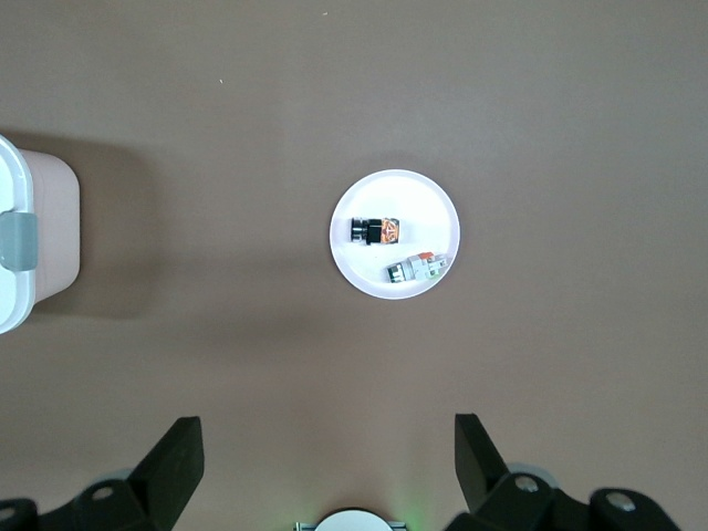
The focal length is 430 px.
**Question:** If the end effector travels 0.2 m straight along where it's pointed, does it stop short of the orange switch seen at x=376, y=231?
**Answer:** Yep

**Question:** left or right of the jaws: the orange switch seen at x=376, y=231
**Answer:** Right

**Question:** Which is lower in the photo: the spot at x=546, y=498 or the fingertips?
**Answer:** The spot at x=546, y=498

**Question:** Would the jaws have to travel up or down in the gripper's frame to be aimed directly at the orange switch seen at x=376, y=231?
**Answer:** Up

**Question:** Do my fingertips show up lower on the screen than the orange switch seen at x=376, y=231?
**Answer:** Yep

